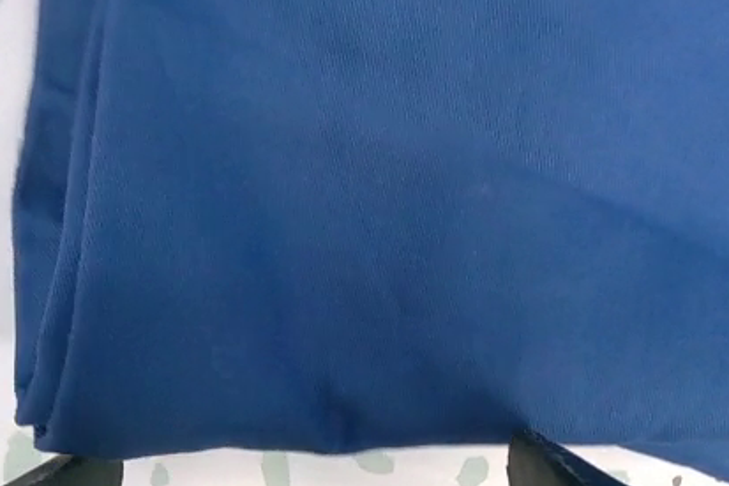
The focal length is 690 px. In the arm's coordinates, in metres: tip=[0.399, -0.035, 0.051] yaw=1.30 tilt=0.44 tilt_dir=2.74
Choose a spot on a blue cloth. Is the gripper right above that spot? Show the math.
Blue cloth: at (403, 170)
Going straight down, the gripper lands at: (314, 403)
Gap right in the image ≈ 0.020 m
Gap up in the image ≈ 0.053 m
Image right, in the arm's axes = (cos(yaw), sin(yaw)) = (cos(1.30), sin(1.30)) = (0.267, 0.964)
Image up, in the arm's axes = (-sin(yaw), cos(yaw)) = (-0.964, 0.267)
Move = gap right × image right + gap up × image up = 0.020 × (0.267, 0.964) + 0.053 × (-0.964, 0.267) = (-0.046, 0.033) m
Goal = tip + move = (0.399, -0.035) + (-0.046, 0.033) = (0.353, -0.002) m
Distance to move = √((-0.046)² + 0.033²) = 0.057 m
Lined up (within 0.02 m)? 0.057 ≥ 0.02, so no
